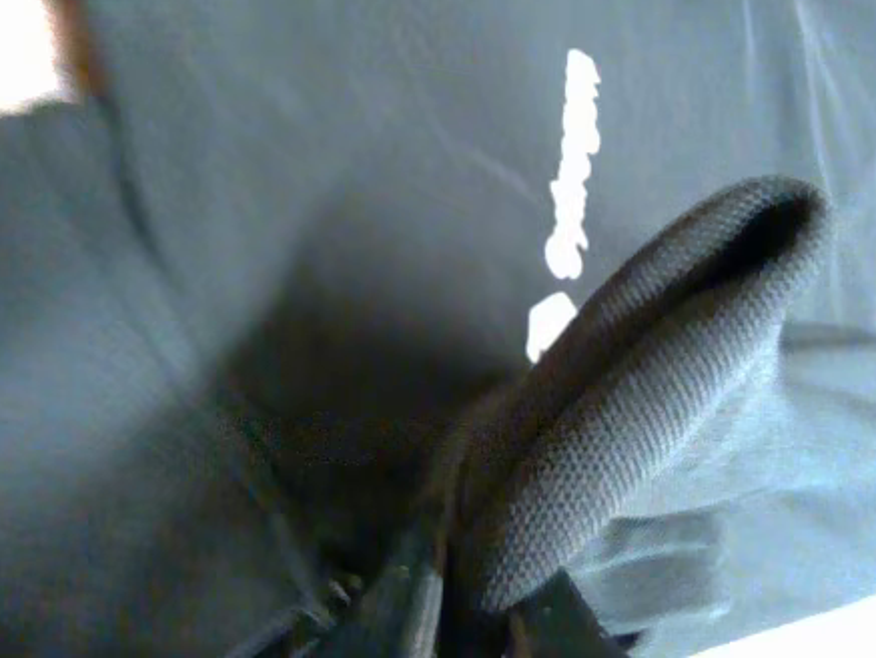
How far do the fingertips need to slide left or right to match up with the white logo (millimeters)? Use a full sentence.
Lining my fingers up with the white logo takes a sideways move of 31 millimeters to the right.

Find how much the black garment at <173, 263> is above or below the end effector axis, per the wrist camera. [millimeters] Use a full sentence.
In the wrist camera image, the vertical offset of the black garment at <173, 263> from the gripper's pointing line is 13 millimeters up.

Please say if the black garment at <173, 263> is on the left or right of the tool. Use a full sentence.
To line up with the black garment at <173, 263>, the gripper must shift left.

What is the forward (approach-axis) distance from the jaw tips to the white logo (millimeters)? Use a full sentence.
Measured along the approach axis, the fingertips are short of the white logo by 132 millimeters.

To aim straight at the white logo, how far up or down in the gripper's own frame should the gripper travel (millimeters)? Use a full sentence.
The vertical component of the white logo's offset from the gripper axis, in the wrist image, is 2 millimeters up.

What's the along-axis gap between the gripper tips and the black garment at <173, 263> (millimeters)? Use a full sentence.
Along the gripper's pointing direction, the black garment at <173, 263> lies ahead of the fingertips by 68 millimeters.

